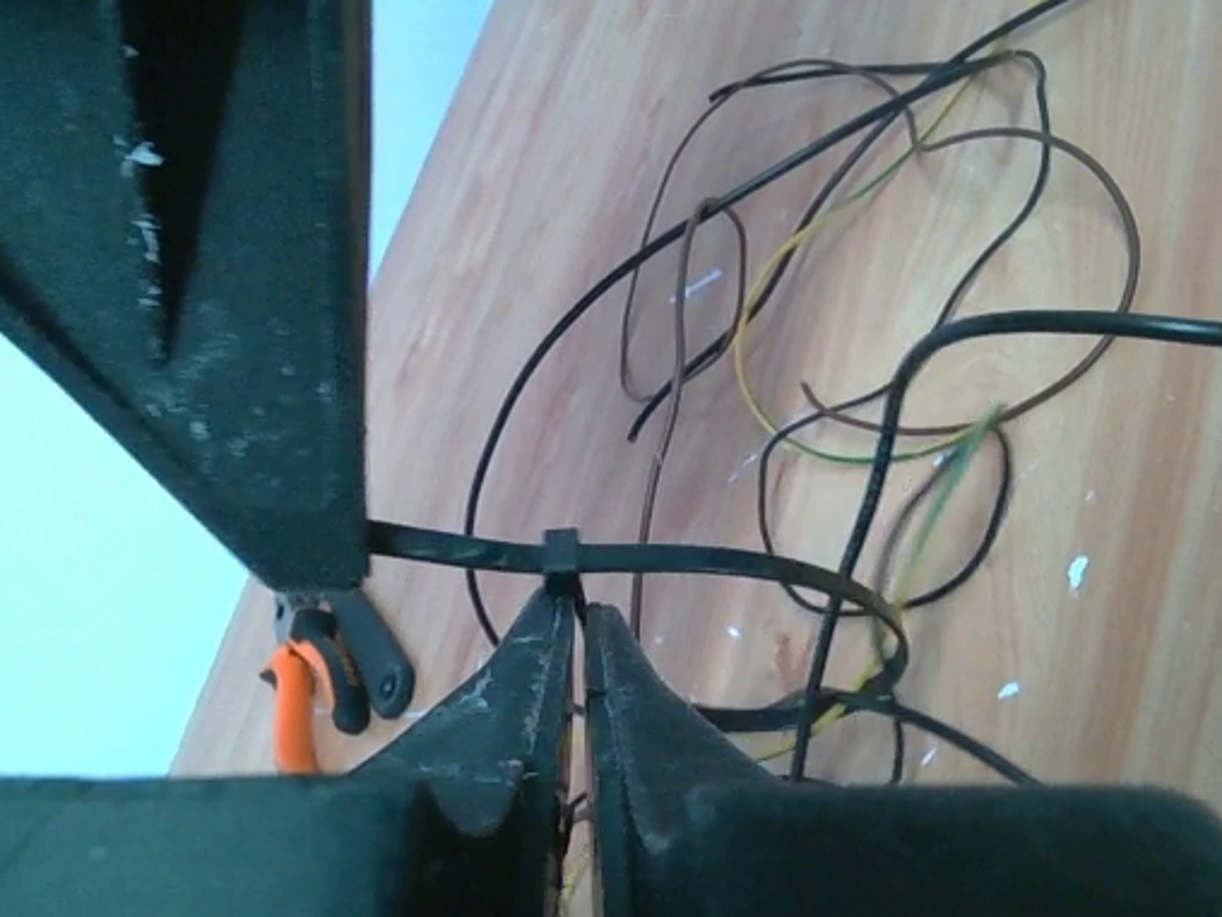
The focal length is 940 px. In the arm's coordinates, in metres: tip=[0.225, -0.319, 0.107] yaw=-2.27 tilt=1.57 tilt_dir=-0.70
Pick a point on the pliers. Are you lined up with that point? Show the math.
Pliers: pixel (337, 653)
Spot straight below the gripper: (575, 616)
Error right in the picture ≈ -0.261 m
Error up in the picture ≈ 0.136 m (measured in the arm's xy plane; from this camera angle, the point appears below the landing spot)
Picture right, in the arm's axes = (cos(yaw), sin(yaw)) = (cos(-2.27), sin(-2.27)) = (-0.644, -0.765)
Picture up, in the arm's axes = (-sin(yaw), cos(yaw)) = (0.765, -0.644)
Move = error right × picture right + error up × picture up = -0.261 × (-0.644, -0.765) + 0.136 × (0.765, -0.644) = (0.272, 0.112) m
New position = tip + move = (0.225, -0.319) + (0.272, 0.112) = (0.497, -0.207) m
Distance to move = √(0.272² + 0.112²) = 0.294 m
Lined up (within 0.02 m)? 0.294 ≥ 0.02, so no
